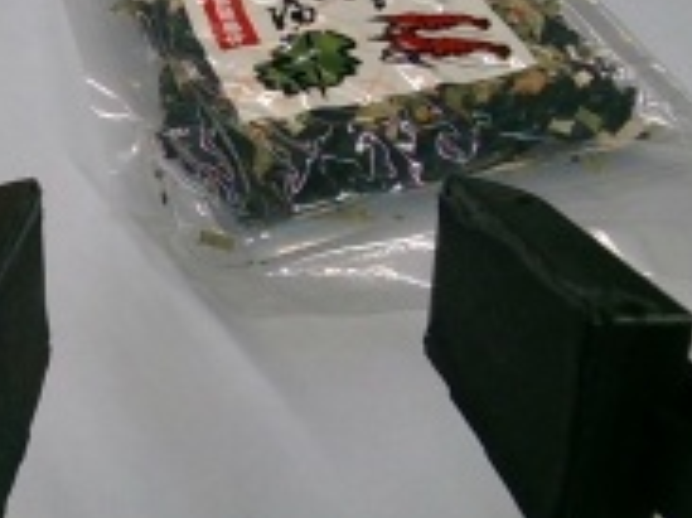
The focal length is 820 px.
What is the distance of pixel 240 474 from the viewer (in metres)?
0.197

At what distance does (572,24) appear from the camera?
28.8cm

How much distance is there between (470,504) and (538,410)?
0.405ft

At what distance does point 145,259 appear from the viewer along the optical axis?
22.8 cm

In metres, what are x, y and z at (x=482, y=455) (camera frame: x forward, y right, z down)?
(0.208, 0.030, 0.045)

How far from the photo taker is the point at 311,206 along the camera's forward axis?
22.9 centimetres

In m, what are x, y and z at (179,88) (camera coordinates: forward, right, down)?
(0.243, -0.050, -0.051)

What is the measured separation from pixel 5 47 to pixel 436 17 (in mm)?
150

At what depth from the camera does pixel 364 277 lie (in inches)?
8.99

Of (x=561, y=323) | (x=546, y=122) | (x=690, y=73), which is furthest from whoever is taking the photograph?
(x=690, y=73)

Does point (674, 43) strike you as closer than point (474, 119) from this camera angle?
No

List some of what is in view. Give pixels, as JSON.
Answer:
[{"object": "clear bag", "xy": [357, 28]}]

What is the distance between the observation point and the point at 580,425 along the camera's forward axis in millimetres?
80

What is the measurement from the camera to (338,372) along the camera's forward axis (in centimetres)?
21.5

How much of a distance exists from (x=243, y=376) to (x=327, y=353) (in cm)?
2.2

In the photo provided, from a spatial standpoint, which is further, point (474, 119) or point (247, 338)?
point (474, 119)

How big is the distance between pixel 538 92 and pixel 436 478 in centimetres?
12.5

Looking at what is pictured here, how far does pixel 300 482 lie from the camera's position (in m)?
0.198
